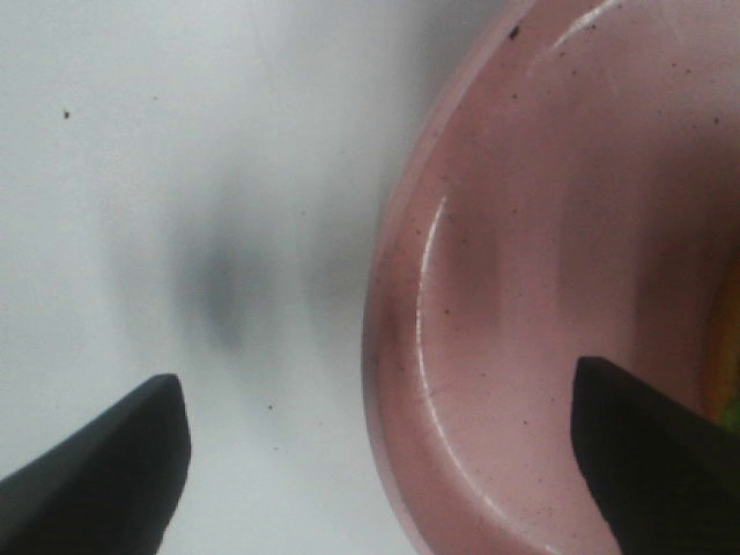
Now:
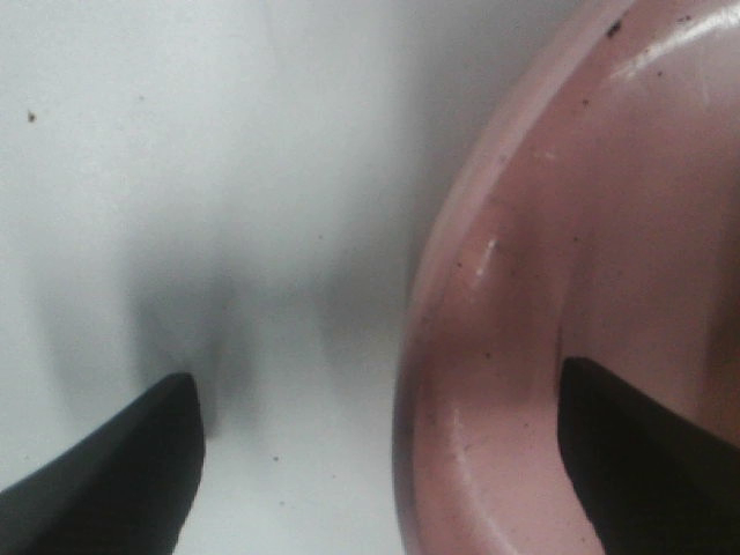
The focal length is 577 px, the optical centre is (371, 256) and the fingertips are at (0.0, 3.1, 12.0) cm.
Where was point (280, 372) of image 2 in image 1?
[271, 331]
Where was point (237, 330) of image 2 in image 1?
[236, 294]
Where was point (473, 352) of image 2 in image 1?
[432, 309]
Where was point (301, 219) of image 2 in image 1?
[286, 199]
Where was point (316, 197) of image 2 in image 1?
[298, 180]
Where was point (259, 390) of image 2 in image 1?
[255, 346]
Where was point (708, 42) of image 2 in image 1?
[611, 49]
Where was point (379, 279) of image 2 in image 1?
[353, 248]
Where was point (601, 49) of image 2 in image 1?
[507, 49]
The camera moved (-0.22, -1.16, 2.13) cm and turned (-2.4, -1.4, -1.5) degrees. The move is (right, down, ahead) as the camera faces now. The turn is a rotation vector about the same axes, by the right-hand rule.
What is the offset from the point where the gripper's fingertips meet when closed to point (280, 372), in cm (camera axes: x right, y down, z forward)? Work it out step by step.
Same point in image 1: (271, 331)
Lens distortion: small
With the camera's turn undone = (271, 331) rotated by (2.4, 1.4, 1.5) degrees = (284, 304)
Parallax in y = 304 - 372 = -68 px
Pixels from centre = 304 - 256 = 48 px
Depth = (focal length · move down - pixels from centre · move ahead) / parallax = (577 · (-1.16) - 48 · 2.13) / (-68) = (-669.32 - 102.24) / (-68) = -771.56 / (-68) = 11.3 cm
Right of the camera = (x - centre x) · depth / focal length = (280 - 371) · 11.3 / 577 = -1.8 cm
Down from the camera = (y - centre y) · depth / focal length = (372 - 256) · 11.3 / 577 = 2.3 cm
From the fingertips = (right, down, depth) - fingertips = (-1.8, 2.3, 11.3) - (0.0, 3.1, 12.0) = (-1.8, -0.8, -0.7) cm
Is that point where the fingertips would close? maybe
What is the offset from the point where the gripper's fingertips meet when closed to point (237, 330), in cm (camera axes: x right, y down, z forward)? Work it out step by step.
Same point in image 1: (236, 294)
Lens distortion: small
With the camera's turn undone = (236, 294) rotated by (2.4, 1.4, 1.5) degrees = (250, 266)
Parallax in y = 266 - 330 = -64 px
Pixels from centre = 266 - 256 = 10 px
Depth = (focal length · move down - pixels from centre · move ahead) / parallax = (577 · (-1.16) - 10 · 2.13) / (-64) = (-669.32 - 21.3) / (-64) = -690.62 / (-64) = 10.8 cm
Right of the camera = (x - centre x) · depth / focal length = (237 - 371) · 10.8 / 577 = -2.5 cm
Down from the camera = (y - centre y) · depth / focal length = (330 - 256) · 10.8 / 577 = 1.4 cm
From the fingertips = (right, down, depth) - fingertips = (-2.5, 1.4, 10.8) - (0.0, 3.1, 12.0) = (-2.5, -1.7, -1.2) cm
Is that point where the fingertips would close? no
